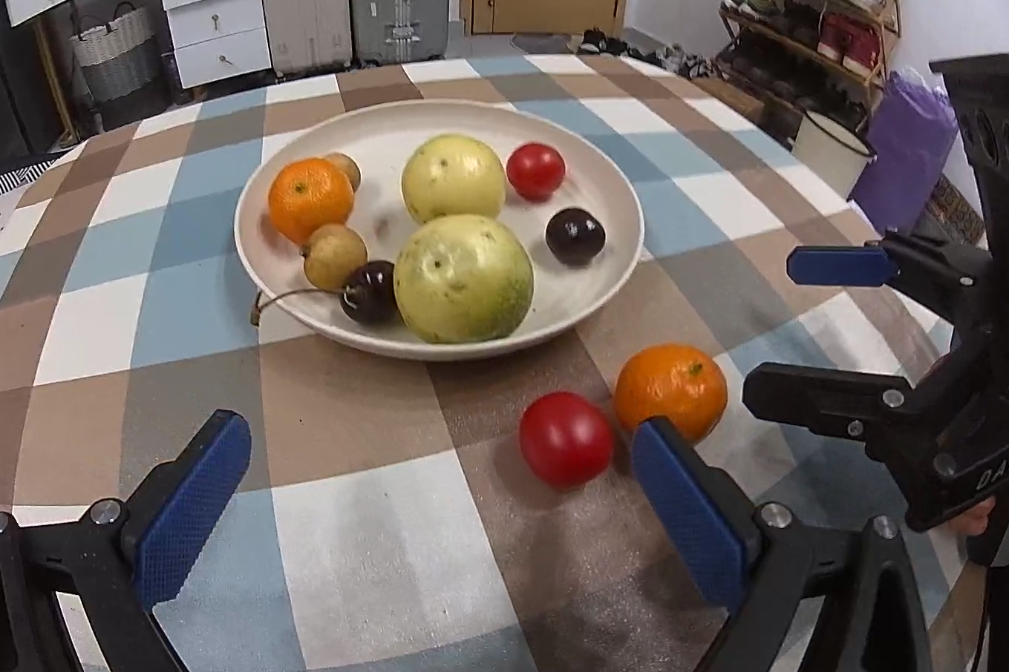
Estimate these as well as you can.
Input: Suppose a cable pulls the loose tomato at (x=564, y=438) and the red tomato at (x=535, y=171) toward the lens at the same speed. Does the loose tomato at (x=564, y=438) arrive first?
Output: Yes
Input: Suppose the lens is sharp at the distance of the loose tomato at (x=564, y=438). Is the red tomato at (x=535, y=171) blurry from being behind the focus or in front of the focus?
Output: Behind the focus
